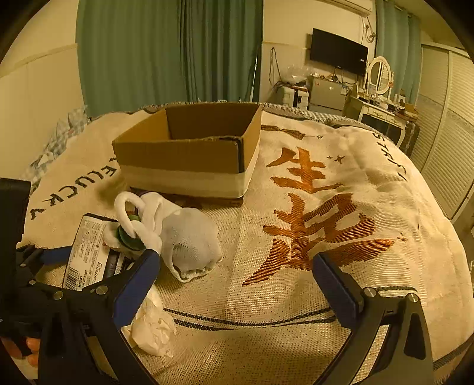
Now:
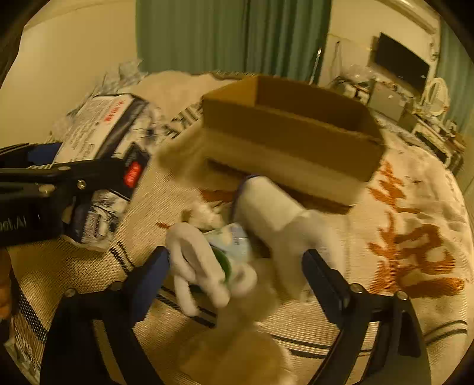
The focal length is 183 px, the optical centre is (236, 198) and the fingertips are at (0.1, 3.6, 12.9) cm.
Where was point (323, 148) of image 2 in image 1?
[188, 158]
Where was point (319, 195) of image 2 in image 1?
[207, 195]
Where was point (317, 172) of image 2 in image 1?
[195, 177]
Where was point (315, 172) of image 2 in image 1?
[193, 178]
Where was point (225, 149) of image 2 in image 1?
[134, 176]
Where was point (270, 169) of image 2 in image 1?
[163, 184]
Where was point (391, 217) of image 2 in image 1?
[298, 198]
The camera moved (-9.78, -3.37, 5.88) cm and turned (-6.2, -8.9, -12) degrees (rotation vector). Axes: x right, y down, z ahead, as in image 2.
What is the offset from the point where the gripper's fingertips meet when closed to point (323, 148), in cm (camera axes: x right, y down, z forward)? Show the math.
Match in image 1: (188, 158)
Lens distortion: too large to triangulate
Depth by eye ~ 16.2 cm
Right of the camera ~ 8.6 cm
Down from the camera ~ -5.0 cm
From the fingertips = (right, down, depth) - fingertips = (8.6, -5.0, 16.2) - (0.1, 3.6, 12.9) = (8.5, -8.6, 3.3) cm
Between the fingers? no
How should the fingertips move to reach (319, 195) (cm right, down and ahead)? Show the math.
Match in image 1: (207, 195)
Lens distortion: too large to triangulate
Depth by eye ~ 20.5 cm
Right of the camera ~ 10.0 cm
Down from the camera ~ -0.4 cm
From the fingertips = (right, down, depth) - fingertips = (10.0, -0.4, 20.5) - (0.1, 3.6, 12.9) = (9.9, -4.0, 7.6) cm
Between the fingers? no
